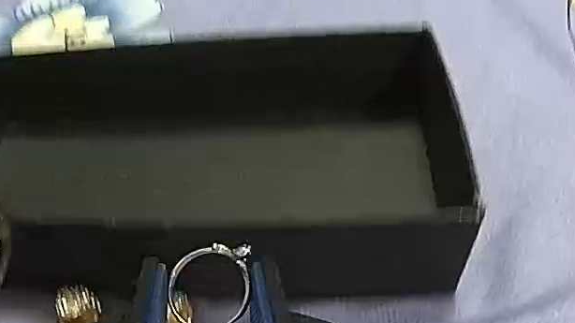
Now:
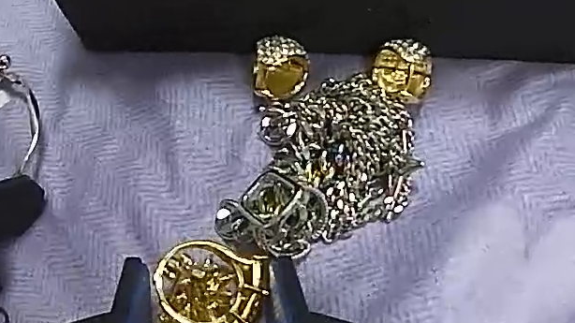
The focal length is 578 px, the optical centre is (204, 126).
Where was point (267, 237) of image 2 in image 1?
out of view
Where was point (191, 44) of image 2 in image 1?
[17, 285]
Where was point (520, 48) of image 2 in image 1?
hidden
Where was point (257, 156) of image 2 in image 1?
out of view
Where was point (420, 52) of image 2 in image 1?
[182, 301]
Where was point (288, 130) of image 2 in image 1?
out of view
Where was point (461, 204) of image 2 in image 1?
out of view
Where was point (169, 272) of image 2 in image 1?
out of view
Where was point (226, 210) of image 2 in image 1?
out of view
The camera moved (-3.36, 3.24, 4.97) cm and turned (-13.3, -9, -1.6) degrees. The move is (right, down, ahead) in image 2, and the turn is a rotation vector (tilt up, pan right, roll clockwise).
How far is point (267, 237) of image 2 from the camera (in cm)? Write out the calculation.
Match in image 1: out of view, so can't triangulate
Depth ≈ 13.0 cm
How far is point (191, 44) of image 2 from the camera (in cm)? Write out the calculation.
Match in image 1: (17, 285)
Lens distortion: too large to triangulate
Depth ≈ 16.7 cm
